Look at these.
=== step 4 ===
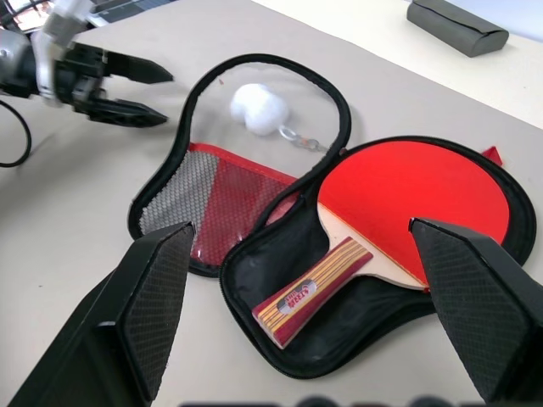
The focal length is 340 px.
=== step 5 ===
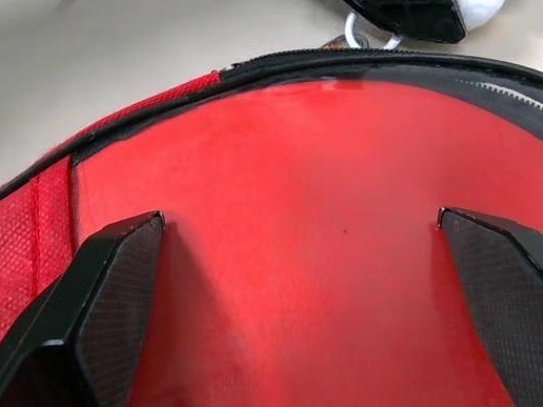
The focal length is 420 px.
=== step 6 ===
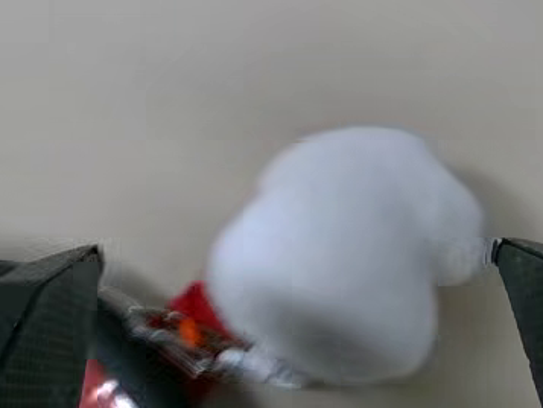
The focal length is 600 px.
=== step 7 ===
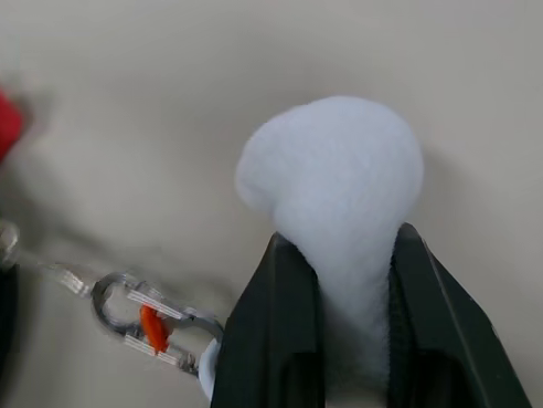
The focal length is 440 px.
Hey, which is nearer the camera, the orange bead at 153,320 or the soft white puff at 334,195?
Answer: the soft white puff
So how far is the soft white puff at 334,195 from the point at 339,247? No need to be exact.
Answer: 8 mm
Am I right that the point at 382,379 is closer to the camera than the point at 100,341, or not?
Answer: yes
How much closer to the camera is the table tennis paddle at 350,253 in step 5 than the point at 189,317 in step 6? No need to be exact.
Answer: 54 mm
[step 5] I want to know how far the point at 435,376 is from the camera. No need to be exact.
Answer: 87 mm
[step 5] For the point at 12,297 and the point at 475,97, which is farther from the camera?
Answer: the point at 475,97
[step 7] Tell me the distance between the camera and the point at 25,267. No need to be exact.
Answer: 121 mm
